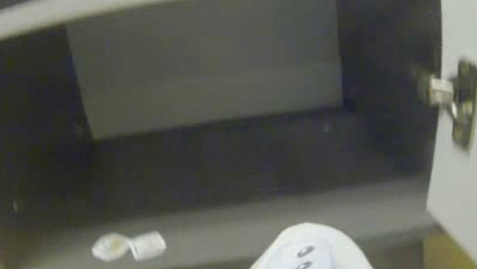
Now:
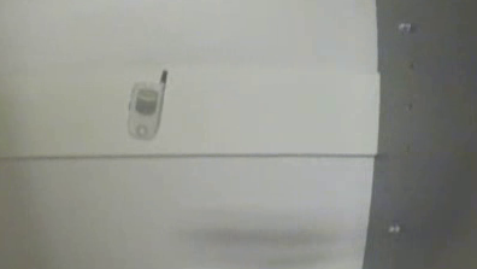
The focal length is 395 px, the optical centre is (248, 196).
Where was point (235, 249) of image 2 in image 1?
out of view
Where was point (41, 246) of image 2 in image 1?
out of view
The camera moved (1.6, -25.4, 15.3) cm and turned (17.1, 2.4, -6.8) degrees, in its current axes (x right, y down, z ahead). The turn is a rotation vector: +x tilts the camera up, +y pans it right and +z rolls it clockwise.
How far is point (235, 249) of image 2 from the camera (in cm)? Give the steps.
Match in image 1: out of view, so can't triangulate
Depth ≈ 29.9 cm
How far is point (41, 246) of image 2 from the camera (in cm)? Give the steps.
Match in image 1: out of view, so can't triangulate
Depth ≈ 28.5 cm
